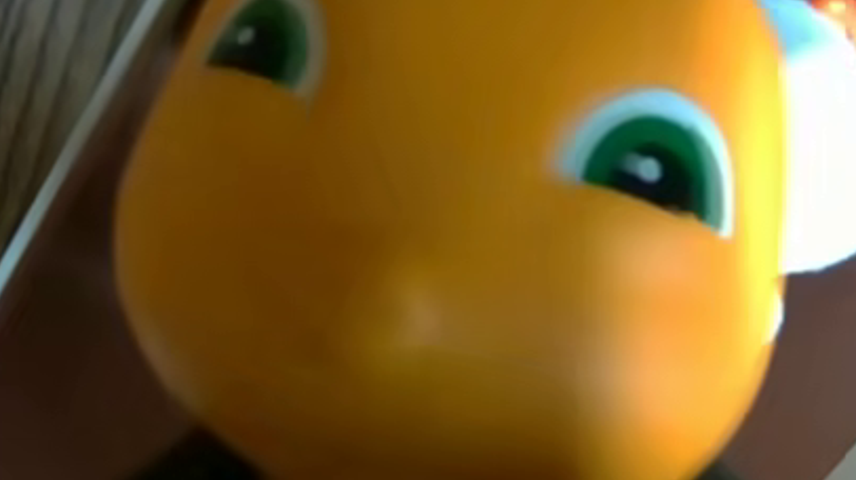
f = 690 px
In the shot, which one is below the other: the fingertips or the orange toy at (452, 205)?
the fingertips

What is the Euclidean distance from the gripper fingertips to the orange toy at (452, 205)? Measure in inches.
approx. 1.9 in

